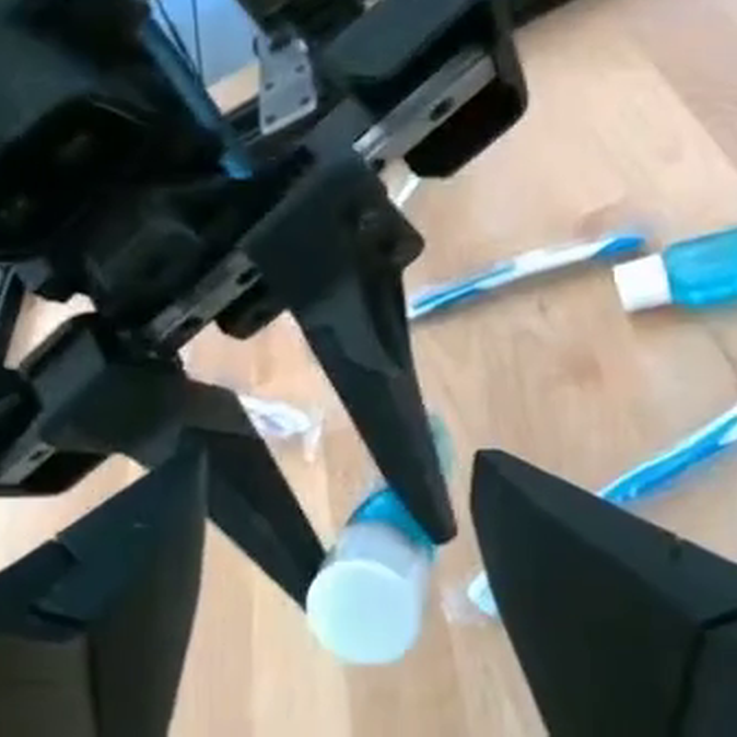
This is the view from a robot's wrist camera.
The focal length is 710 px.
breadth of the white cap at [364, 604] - 2.2 centimeters.
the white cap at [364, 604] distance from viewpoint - 14.0 centimeters.
